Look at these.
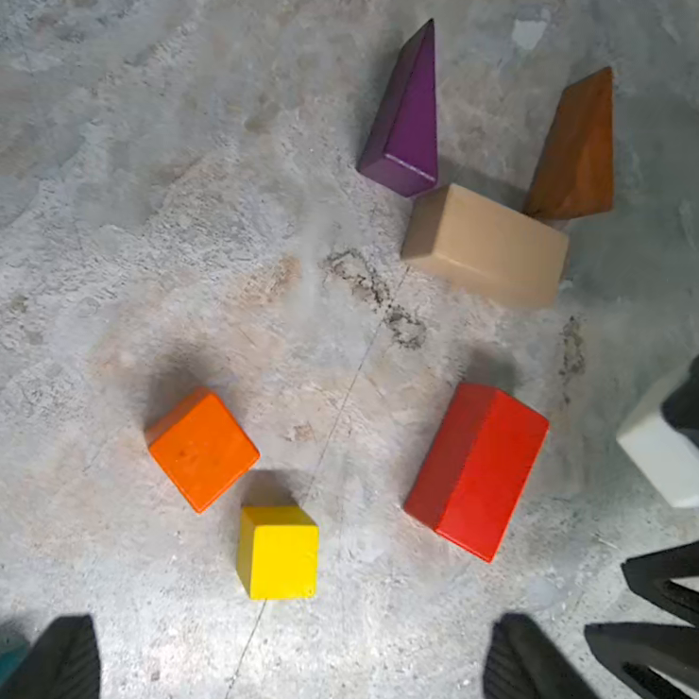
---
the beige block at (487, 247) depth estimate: 25.5 centimeters
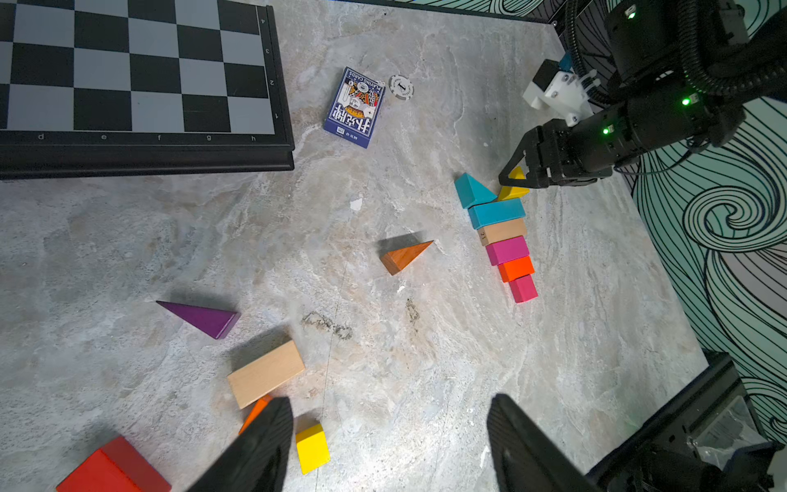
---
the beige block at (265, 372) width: 2.9 centimeters
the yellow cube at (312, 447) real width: 2.5 centimeters
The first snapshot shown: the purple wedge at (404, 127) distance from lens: 24.7 centimeters
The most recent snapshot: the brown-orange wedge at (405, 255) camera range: 31.3 centimeters
